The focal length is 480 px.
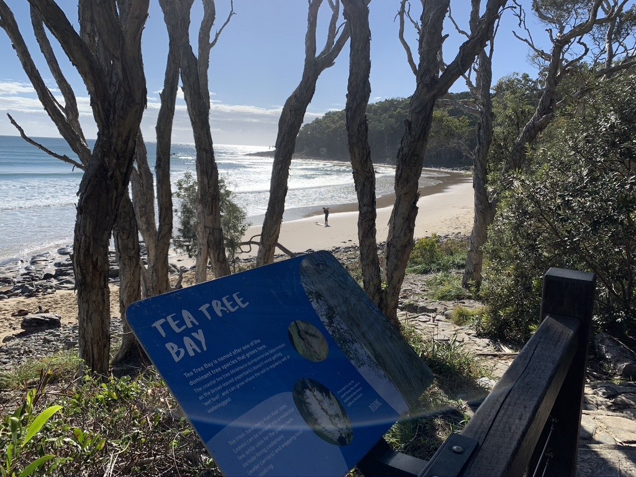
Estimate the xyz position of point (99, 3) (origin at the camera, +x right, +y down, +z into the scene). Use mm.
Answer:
(-1389, -1496, 3055)

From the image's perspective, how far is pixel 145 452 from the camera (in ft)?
6.86

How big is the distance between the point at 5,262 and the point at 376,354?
16.7 metres

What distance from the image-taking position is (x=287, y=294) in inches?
70.1

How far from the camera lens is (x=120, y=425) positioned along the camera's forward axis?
88.3 inches

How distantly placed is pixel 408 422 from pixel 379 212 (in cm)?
2118

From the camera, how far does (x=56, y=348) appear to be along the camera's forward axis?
23.6ft

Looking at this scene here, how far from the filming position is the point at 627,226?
4.05 metres

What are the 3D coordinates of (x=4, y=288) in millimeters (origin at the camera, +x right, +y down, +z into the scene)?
(-7974, 1272, 12219)

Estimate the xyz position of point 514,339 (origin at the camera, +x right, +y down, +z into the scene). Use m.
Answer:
(2.14, 1.10, 5.24)

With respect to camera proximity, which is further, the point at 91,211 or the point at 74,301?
the point at 74,301

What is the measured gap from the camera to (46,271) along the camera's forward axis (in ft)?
45.3

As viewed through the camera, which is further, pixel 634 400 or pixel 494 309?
pixel 494 309

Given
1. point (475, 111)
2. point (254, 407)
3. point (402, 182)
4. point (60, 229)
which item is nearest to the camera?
point (254, 407)

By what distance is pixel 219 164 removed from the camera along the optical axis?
2608 inches

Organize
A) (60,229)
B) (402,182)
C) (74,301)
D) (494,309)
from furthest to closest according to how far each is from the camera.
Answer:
(60,229) → (74,301) → (494,309) → (402,182)

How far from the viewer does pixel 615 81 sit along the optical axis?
468 cm

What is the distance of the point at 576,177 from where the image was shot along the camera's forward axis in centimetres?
434

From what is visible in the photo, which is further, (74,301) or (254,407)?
(74,301)

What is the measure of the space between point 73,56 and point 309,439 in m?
2.92

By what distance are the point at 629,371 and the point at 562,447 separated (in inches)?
95.2

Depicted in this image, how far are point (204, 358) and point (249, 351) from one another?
151 millimetres

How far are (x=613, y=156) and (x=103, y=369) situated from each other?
4623 mm
